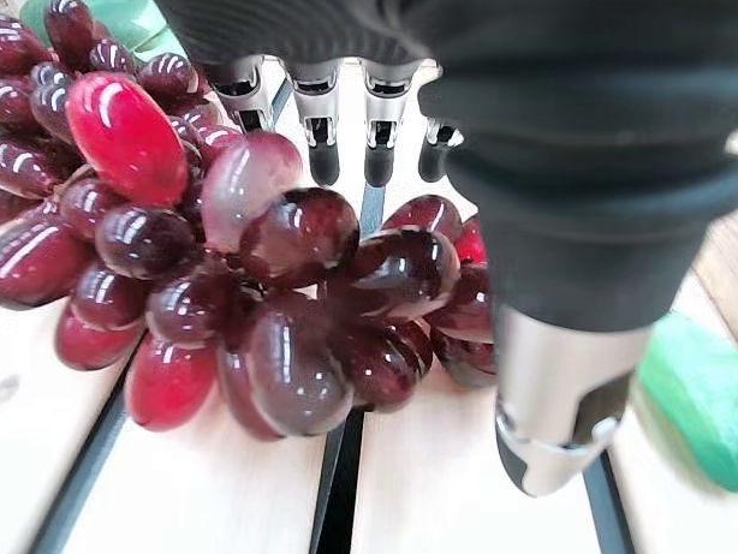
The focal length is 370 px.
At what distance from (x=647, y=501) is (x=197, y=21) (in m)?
0.16

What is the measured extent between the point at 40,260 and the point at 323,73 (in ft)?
0.31

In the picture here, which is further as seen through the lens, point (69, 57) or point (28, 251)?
point (69, 57)

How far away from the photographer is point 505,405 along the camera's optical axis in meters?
0.07

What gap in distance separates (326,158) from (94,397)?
12.5 centimetres

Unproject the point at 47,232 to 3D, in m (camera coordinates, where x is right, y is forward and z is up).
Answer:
(-0.087, 0.104, 0.012)

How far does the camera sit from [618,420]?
2.69 inches

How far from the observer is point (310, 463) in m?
0.11

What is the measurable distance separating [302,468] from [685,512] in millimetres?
110

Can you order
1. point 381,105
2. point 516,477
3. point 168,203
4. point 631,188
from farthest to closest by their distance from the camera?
point 381,105 > point 168,203 > point 516,477 > point 631,188

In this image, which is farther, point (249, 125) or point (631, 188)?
point (249, 125)

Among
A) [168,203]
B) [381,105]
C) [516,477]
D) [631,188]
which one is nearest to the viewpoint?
[631,188]

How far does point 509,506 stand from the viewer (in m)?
0.10

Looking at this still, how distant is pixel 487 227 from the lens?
0.194 ft

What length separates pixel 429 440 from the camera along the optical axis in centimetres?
11.7

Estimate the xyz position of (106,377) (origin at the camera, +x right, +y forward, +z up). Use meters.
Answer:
(-0.093, 0.132, -0.036)

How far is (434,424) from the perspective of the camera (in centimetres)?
12.1

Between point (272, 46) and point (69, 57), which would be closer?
point (272, 46)

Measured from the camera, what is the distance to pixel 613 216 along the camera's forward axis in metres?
0.05

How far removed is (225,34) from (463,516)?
132mm

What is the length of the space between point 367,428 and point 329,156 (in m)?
0.11

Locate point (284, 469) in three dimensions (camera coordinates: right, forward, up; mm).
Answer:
(-26, 112, -59)

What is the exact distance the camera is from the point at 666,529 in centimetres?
9.8
